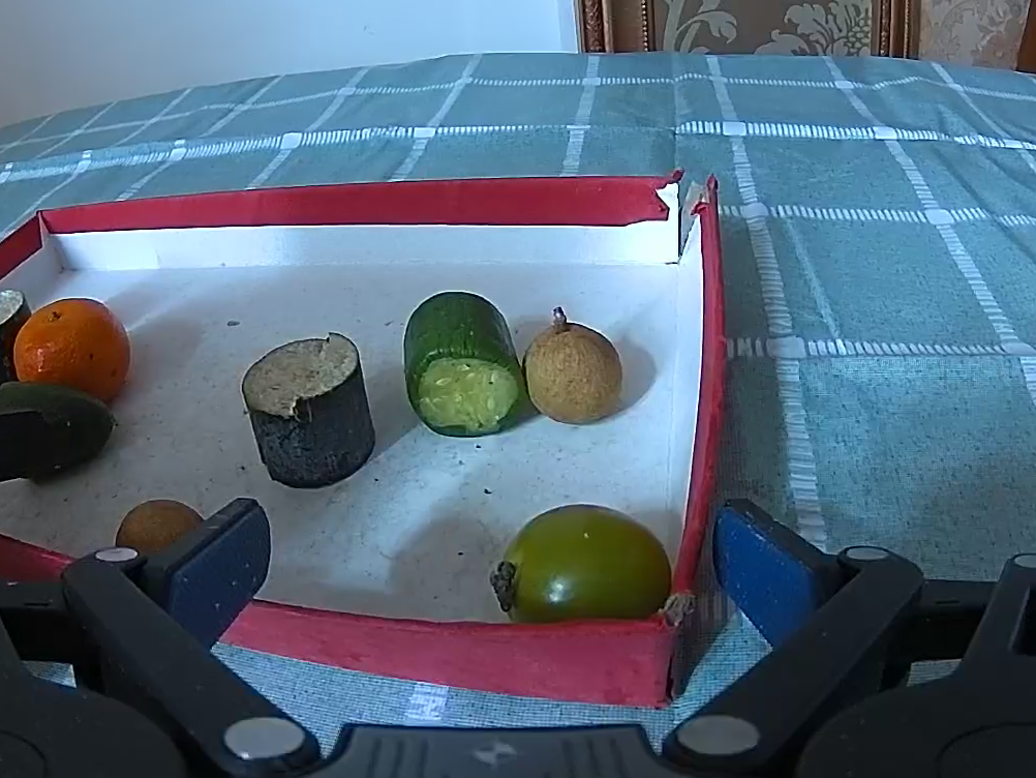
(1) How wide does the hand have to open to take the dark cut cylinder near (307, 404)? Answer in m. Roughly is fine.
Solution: 0.03 meters
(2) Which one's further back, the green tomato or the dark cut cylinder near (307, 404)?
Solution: the dark cut cylinder
